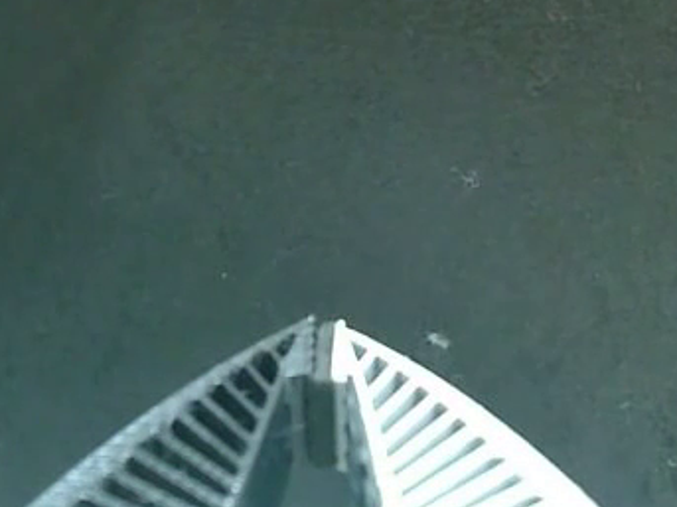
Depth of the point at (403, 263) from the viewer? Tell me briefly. Roughly 0.283 m from the viewpoint.
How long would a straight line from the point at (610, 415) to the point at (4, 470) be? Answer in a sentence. They're about 0.177 m apart.
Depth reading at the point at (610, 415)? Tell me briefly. Maybe 0.272 m.
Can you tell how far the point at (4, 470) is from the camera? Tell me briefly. 0.258 m or so.
